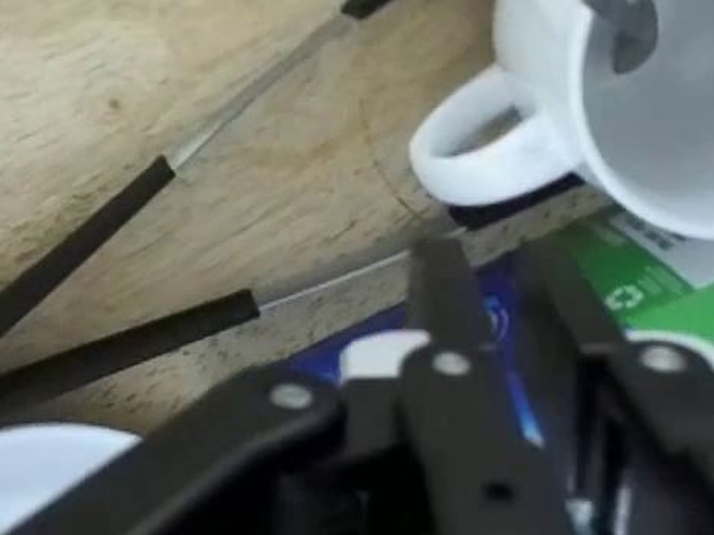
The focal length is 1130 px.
**Question:** In the actual world, pixel x=171, y=214 is how far from pixel x=485, y=49? A rough figure will do.
**Answer:** About 5 inches.

**Question:** Estimate how far from the lens pixel x=560, y=275 is. A rough figure will do.
**Answer:** About 6 inches.

**Question:** Which one is more in the foreground, pixel x=654, y=455 or pixel x=485, y=49?
**Answer:** Pixel x=654, y=455.

**Question:** Can you tell me whether pixel x=128, y=388 or pixel x=527, y=532 is closer to the camera?
**Answer:** Pixel x=527, y=532.

**Question:** From where this photo was taken, how far away is pixel x=171, y=214? A rough figure will do.
**Answer:** About 15 inches.

**Question:** Estimate depth: pixel x=416, y=349. A rough figure will do.
**Answer:** About 5 inches.

